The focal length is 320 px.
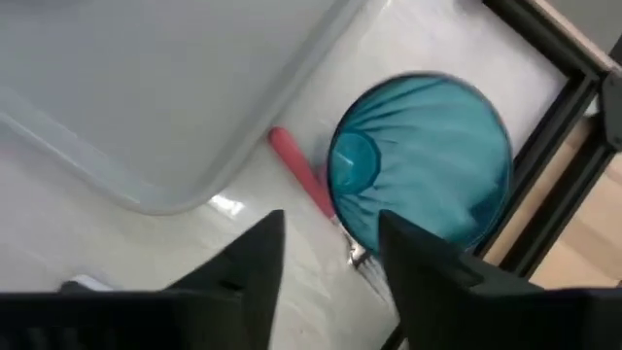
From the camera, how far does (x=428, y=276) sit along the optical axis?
0.073 meters

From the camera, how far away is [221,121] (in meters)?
0.290

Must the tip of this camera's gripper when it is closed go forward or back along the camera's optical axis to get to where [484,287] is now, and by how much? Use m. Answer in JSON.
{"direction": "back", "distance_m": 0.050}

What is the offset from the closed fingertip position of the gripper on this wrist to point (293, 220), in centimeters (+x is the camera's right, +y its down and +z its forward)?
(-2.6, 2.9, 21.1)

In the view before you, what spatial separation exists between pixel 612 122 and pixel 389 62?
24.9 cm

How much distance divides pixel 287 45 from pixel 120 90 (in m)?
0.156

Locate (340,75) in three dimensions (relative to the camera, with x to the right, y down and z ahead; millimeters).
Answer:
(29, -93, 300)

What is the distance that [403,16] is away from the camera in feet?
1.006

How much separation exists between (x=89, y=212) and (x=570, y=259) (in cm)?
50.9

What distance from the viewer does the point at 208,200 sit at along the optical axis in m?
0.291

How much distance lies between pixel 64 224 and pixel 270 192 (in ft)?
0.612

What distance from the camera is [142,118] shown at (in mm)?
283

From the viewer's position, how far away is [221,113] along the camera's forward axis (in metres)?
0.290

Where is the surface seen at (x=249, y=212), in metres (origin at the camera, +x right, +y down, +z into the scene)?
(-0.057, 0.037, 0.301)

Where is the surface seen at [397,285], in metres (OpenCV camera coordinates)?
(0.025, 0.032, 0.090)

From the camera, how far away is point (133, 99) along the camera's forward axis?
0.282m

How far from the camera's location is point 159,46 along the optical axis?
283 millimetres

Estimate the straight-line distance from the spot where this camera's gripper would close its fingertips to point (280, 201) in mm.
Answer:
202

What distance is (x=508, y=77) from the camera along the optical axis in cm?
32.4

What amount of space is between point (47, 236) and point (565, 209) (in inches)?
20.55

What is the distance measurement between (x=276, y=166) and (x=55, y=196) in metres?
0.198

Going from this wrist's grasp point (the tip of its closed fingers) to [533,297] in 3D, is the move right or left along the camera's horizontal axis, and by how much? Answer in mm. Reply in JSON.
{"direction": "right", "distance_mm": 21}
